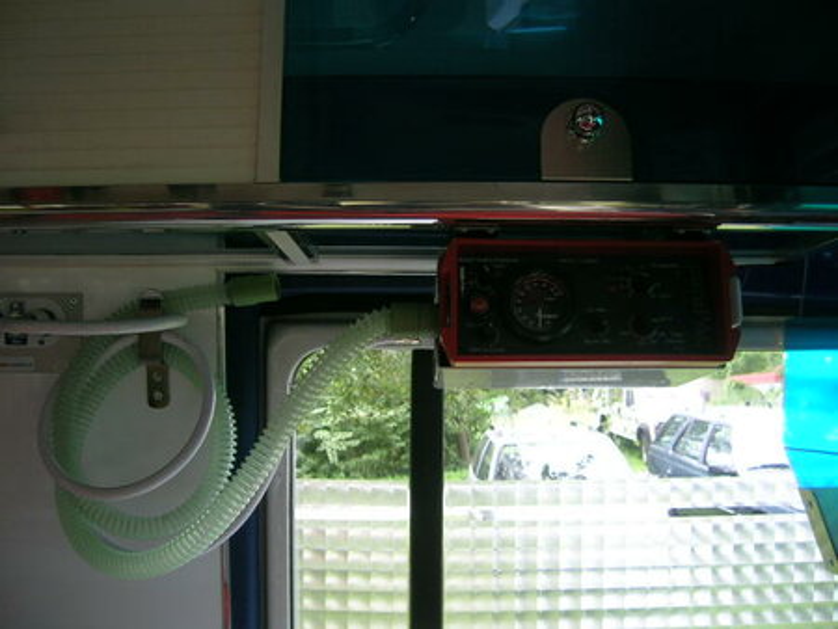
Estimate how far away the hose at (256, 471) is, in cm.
77.0
